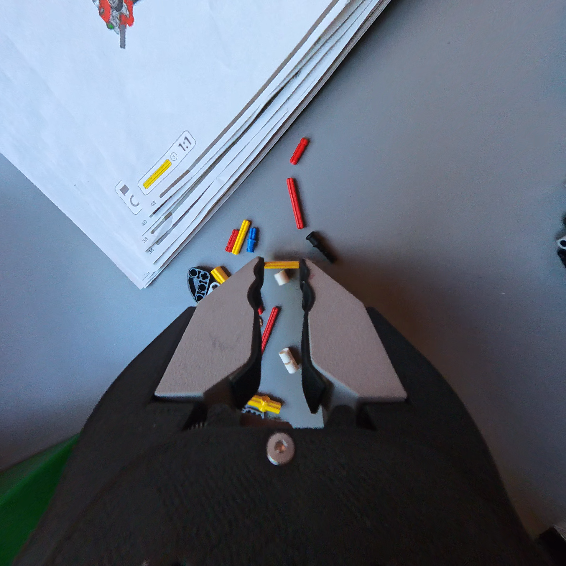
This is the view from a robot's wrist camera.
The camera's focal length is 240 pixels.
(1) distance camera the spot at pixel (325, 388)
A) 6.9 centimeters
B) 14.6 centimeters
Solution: A) 6.9 centimeters
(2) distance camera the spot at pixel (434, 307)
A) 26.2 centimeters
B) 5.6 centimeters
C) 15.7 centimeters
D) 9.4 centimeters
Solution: C) 15.7 centimeters
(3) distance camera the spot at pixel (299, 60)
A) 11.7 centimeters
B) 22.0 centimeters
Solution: A) 11.7 centimeters
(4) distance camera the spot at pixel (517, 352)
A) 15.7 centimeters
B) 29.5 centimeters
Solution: A) 15.7 centimeters
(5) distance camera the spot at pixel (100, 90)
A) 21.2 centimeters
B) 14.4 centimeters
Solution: B) 14.4 centimeters
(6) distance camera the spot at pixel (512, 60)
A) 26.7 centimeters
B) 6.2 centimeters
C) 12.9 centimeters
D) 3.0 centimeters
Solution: C) 12.9 centimeters
